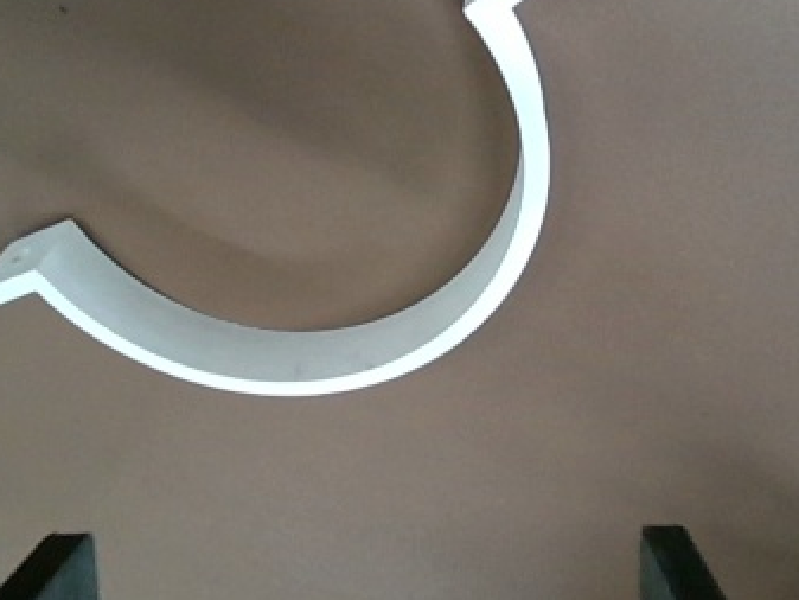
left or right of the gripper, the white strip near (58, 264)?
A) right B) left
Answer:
B) left
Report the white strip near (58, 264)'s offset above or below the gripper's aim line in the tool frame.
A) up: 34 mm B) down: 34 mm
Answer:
A) up: 34 mm
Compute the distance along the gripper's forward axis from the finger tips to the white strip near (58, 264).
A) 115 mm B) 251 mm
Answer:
A) 115 mm
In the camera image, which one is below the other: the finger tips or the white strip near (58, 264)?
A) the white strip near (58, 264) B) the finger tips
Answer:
B) the finger tips
